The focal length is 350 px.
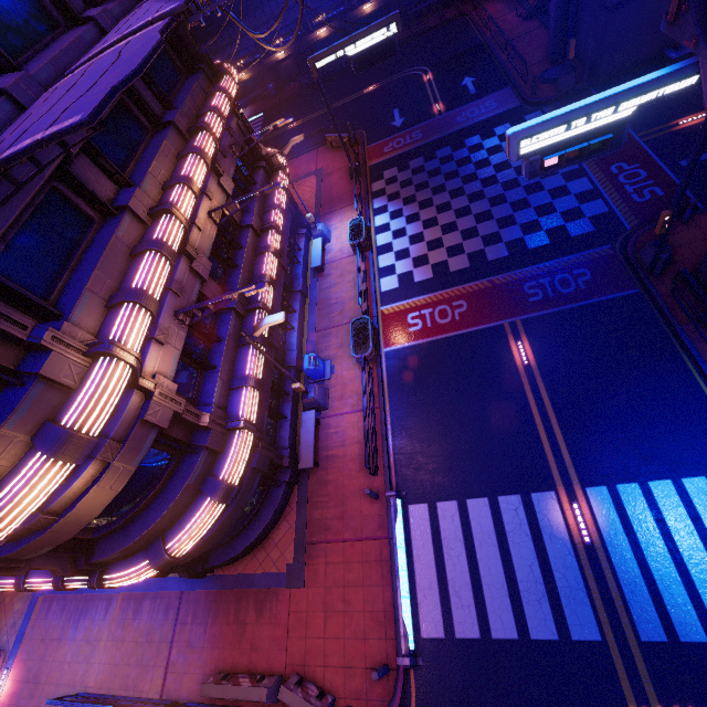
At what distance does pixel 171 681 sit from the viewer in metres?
12.7

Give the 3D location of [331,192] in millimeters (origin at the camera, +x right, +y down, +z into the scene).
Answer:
(-1546, -11538, 25375)

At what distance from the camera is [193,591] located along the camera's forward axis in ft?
46.2

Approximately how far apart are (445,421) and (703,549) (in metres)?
7.75

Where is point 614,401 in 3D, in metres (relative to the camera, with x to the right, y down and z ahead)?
(8.96, 1.65, 12.12)

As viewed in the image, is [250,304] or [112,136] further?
[250,304]

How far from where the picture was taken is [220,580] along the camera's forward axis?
1390 cm

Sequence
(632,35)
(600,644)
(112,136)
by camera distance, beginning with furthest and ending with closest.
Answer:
(632,35) > (112,136) > (600,644)

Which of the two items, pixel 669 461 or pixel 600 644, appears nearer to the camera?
pixel 600 644

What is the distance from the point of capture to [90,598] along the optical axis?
15.7 m

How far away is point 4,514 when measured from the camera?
6.54 meters

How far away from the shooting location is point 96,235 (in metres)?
9.41

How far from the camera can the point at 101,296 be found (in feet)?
28.3

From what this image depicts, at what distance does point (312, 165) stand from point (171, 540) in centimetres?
2776

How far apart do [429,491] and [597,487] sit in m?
5.27

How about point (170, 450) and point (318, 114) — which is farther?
point (318, 114)

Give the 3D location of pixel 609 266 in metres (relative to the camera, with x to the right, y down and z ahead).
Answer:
(10.65, -3.61, 14.72)

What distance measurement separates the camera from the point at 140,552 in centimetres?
1036

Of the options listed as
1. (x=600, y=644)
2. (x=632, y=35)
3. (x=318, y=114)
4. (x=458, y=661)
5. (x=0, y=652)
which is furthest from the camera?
(x=318, y=114)

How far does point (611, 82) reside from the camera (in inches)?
806

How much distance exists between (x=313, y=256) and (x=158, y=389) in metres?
13.9

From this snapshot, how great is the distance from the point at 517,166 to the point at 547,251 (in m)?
6.86

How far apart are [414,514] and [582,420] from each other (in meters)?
6.70
